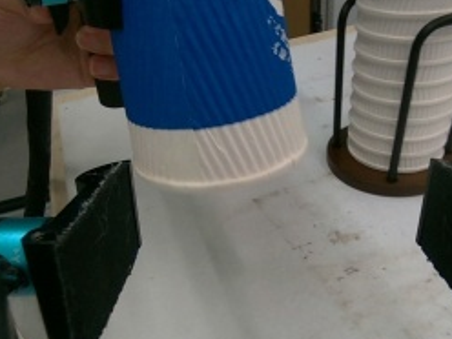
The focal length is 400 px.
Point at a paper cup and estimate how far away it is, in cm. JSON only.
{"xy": [201, 42], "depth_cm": 12.4}
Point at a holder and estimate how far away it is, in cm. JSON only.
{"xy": [378, 183], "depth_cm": 30.3}
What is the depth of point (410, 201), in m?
0.300
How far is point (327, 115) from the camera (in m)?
0.418
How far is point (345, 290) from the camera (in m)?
0.241
